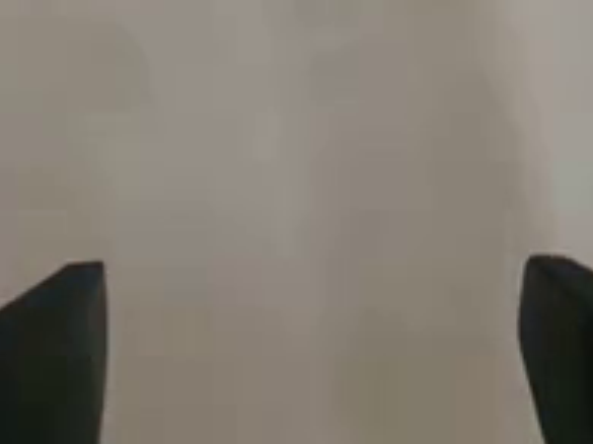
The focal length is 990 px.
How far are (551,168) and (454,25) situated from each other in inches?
1.47

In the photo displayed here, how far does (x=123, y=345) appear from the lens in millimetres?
202

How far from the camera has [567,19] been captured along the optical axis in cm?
22.0

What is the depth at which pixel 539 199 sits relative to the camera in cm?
21.6

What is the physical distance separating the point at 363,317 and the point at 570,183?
54 mm

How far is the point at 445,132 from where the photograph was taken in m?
0.21

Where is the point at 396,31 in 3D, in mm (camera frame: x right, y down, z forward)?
(21, -42, 214)

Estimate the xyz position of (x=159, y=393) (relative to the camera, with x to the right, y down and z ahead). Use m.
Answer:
(-0.028, 0.035, 0.203)

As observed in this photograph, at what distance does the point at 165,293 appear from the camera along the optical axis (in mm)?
204

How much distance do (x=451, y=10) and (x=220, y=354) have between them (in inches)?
3.52

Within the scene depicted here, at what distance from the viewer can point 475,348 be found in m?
0.21

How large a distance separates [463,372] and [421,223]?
0.03 metres

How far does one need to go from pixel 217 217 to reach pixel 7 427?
13.6 cm

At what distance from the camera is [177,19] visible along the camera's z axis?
0.21m

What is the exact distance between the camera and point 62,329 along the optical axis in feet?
0.28

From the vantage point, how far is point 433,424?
8.26 inches

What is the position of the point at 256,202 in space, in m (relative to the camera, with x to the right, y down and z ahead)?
(-0.009, -0.004, 0.208)

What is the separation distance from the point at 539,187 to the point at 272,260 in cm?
6.0
